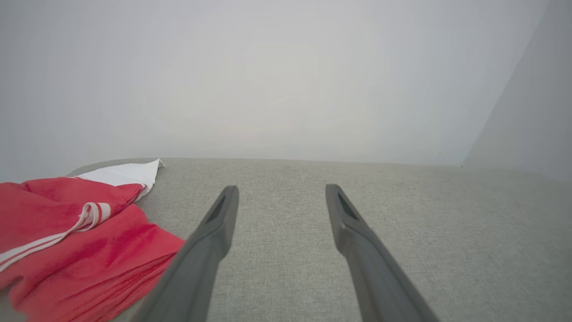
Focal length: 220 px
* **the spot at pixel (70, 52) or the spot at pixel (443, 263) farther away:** The spot at pixel (70, 52)
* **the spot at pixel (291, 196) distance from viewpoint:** 31.7 cm
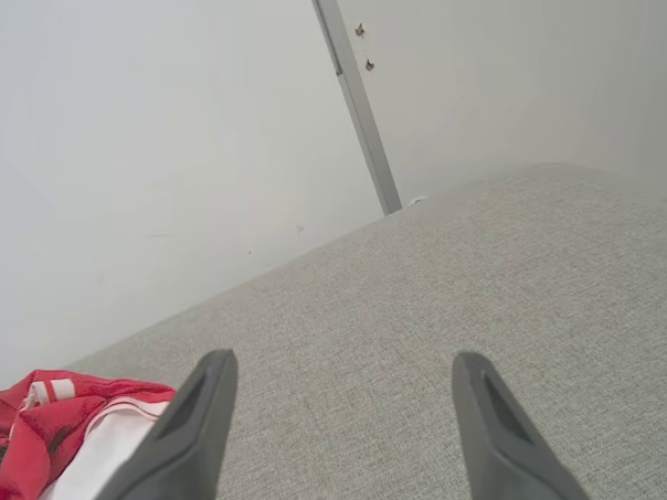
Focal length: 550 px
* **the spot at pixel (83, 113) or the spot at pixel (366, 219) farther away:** The spot at pixel (366, 219)
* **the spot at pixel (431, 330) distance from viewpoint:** 30.7 cm
